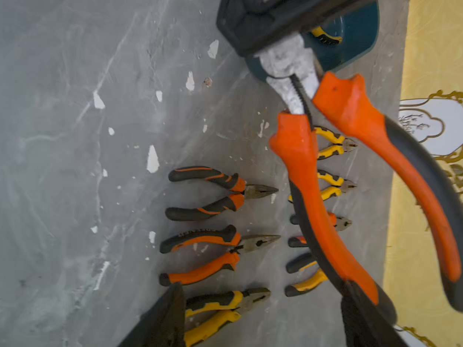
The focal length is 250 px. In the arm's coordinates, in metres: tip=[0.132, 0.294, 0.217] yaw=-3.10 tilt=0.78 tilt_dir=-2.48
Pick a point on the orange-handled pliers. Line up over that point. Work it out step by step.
Orange-handled pliers: pixel (339, 98)
Spot straight below the gripper: (134, 197)
Error right in the image ≈ 0.032 m
Error up in the image ≈ 0.072 m
Image right, in the arm's axes = (cos(yaw), sin(yaw)) = (cos(-3.10), sin(-3.10)) = (-0.999, -0.042)
Image up, in the arm's axes = (-sin(yaw), cos(yaw)) = (0.042, -0.999)
Move = error right × image right + error up × image up = 0.032 × (-0.999, -0.042) + 0.072 × (0.042, -0.999) = (-0.029, -0.073) m
Goal = tip + move = (0.132, 0.294) + (-0.029, -0.073) = (0.103, 0.221) m
Length of the move = √((-0.029)² + (-0.073)²) = 0.079 m
Lined up before the move (within 0.02 m)? 0.079 ≥ 0.02, so no
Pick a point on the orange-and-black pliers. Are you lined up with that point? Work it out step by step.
Orange-and-black pliers: pixel (233, 182)
Spot straight below the gripper: (134, 197)
Error right in the image ≈ 0.113 m
Error up in the image ≈ 0.005 m
Image right, in the arm's axes = (cos(yaw), sin(yaw)) = (cos(-3.10), sin(-3.10)) = (-0.999, -0.042)
Image up, in the arm's axes = (-sin(yaw), cos(yaw)) = (0.042, -0.999)
Move = error right × image right + error up × image up = 0.113 × (-0.999, -0.042) + 0.005 × (0.042, -0.999) = (-0.113, -0.010) m
Goal = tip + move = (0.132, 0.294) + (-0.113, -0.010) = (0.019, 0.284) m
Length of the move = √((-0.113)² + (-0.010)²) = 0.113 m
Lined up (within 0.02 m)? 0.113 ≥ 0.02, so no
